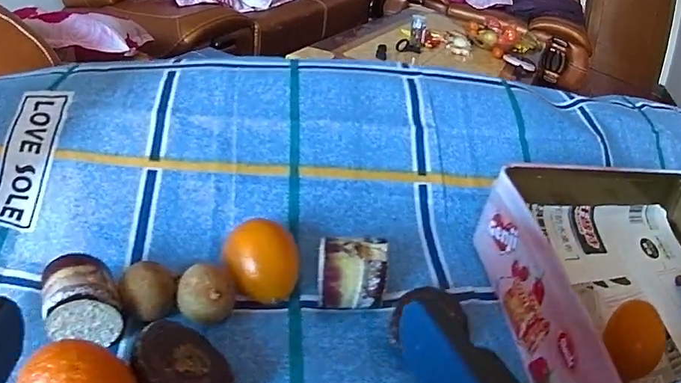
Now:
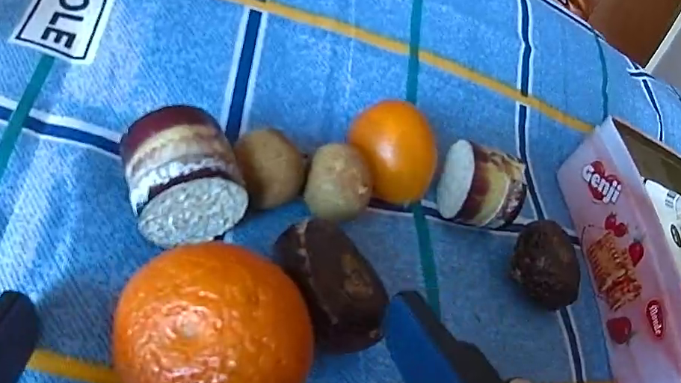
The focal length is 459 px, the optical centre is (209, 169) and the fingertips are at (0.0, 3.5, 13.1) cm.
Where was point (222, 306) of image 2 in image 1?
[56, 372]
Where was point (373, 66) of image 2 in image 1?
[254, 192]
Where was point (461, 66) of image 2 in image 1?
[346, 168]
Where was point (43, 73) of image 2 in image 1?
[1, 240]
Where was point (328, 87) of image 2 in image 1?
[214, 218]
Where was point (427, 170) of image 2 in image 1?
[287, 272]
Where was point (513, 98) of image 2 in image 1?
[409, 181]
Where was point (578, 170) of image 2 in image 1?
[486, 227]
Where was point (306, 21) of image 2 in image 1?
[194, 169]
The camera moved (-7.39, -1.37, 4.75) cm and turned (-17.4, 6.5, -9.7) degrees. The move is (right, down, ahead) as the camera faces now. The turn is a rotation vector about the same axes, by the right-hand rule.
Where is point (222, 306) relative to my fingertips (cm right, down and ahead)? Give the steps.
In image 1: (56, 372)
Lens distortion: too large to triangulate
Depth: about 9.1 cm
Right of the camera = (x - centre x) * depth / focal length = (222 - 209) * 9.1 / 459 = 0.3 cm
Down from the camera = (y - centre y) * depth / focal length = (306 - 169) * 9.1 / 459 = 2.7 cm
From the fingertips = (right, down, depth) - fingertips = (0.3, 2.7, 9.1) - (0.0, 3.5, 13.1) = (0.3, -0.8, -4.0) cm
If I closed now, would that point be between the fingertips? maybe
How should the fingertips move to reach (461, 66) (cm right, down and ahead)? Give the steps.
In image 1: (346, 168)
Lens distortion: too large to triangulate
Depth: about 20.5 cm
Right of the camera: about 12.9 cm
Down from the camera: about -5.3 cm
From the fingertips = (right, down, depth) - fingertips = (12.9, -5.3, 20.5) - (0.0, 3.5, 13.1) = (12.9, -8.8, 7.4) cm
If I closed now, would that point be between the fingertips? no
